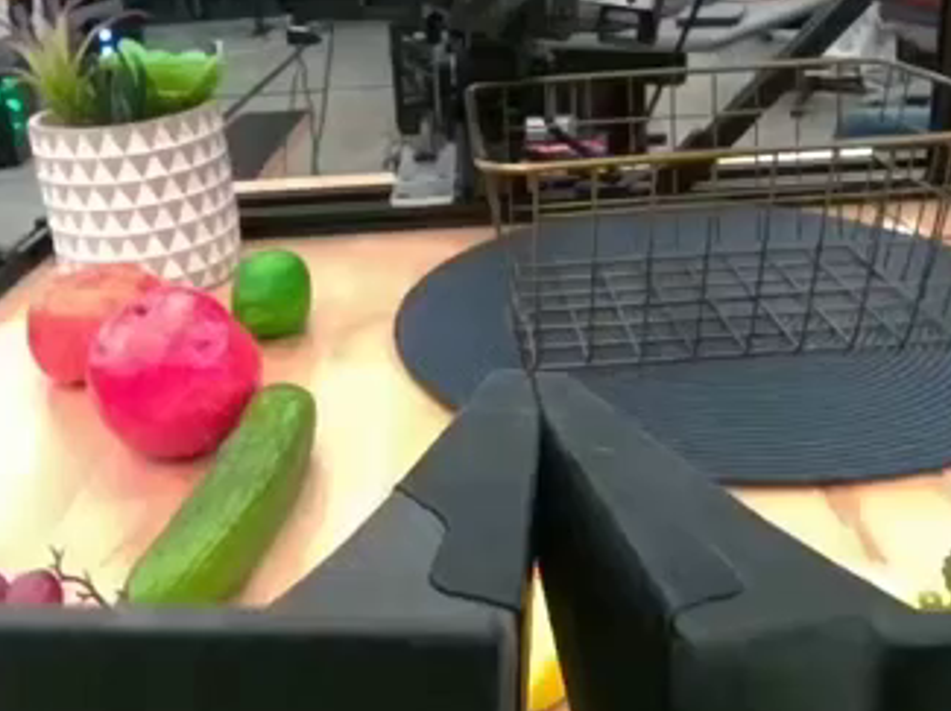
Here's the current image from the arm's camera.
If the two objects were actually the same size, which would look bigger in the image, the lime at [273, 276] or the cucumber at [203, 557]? the cucumber
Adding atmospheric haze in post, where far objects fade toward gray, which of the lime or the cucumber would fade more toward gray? the lime
